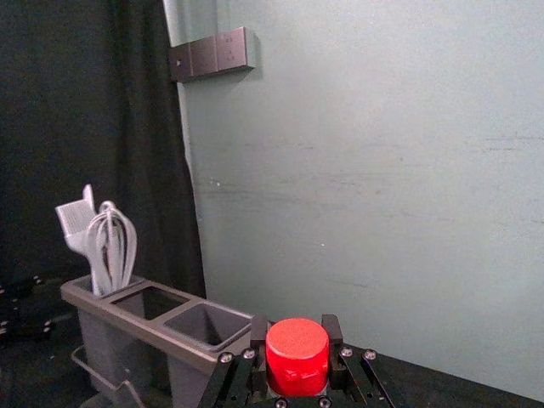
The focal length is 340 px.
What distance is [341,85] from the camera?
2.339ft

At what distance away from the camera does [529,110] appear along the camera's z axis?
55.4cm

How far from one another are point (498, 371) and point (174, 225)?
33.32 inches

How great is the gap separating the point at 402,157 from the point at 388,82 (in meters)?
0.153

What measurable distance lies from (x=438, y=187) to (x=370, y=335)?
1.262 ft

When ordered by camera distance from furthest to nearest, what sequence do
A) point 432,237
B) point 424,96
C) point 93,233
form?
point 432,237
point 424,96
point 93,233

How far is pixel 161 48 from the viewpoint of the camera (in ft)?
2.950

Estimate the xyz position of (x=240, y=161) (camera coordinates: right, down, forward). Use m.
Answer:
(-0.083, -0.117, 0.898)

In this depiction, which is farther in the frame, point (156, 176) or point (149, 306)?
point (156, 176)

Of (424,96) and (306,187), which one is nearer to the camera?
(424,96)

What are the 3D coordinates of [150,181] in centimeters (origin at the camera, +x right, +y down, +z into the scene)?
(-34.1, -6.6, 94.2)

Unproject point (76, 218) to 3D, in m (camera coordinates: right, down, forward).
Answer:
(-0.195, 0.014, 0.331)

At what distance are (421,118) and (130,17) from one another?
754 millimetres

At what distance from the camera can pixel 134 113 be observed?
0.893 meters

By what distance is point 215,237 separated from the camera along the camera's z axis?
100.2 cm

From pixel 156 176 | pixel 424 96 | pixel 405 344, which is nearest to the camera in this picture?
pixel 424 96

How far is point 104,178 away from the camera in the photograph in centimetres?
87.4

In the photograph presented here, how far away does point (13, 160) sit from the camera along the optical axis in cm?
74.4

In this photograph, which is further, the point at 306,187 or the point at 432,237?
the point at 306,187

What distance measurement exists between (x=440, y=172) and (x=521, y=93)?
0.179 meters

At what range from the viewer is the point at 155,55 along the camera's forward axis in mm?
896

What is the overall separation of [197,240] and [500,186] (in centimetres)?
76.7

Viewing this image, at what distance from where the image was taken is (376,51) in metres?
0.662
